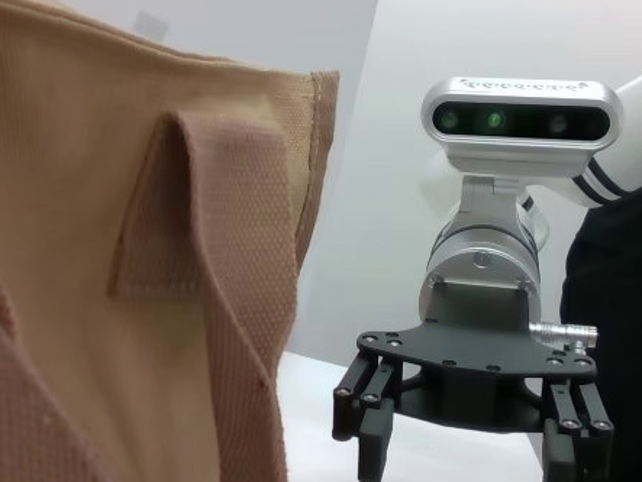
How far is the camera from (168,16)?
831mm

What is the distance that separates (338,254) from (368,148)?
18.5 cm

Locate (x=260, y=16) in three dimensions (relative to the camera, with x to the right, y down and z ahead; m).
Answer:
(-0.057, -0.210, 0.821)

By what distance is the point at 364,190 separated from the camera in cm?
147.5

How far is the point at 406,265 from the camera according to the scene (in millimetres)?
1491

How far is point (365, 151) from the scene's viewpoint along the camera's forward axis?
1468 millimetres

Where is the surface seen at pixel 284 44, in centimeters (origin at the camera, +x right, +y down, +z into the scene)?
(-3.4, -18.4, 82.2)

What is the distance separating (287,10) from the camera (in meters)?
0.817

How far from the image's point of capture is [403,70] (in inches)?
57.18

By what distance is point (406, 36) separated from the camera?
4.742ft

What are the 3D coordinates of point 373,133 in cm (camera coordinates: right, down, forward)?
(8.6, -17.8, 146.5)

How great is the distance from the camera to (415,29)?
144.4 cm

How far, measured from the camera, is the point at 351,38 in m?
0.815
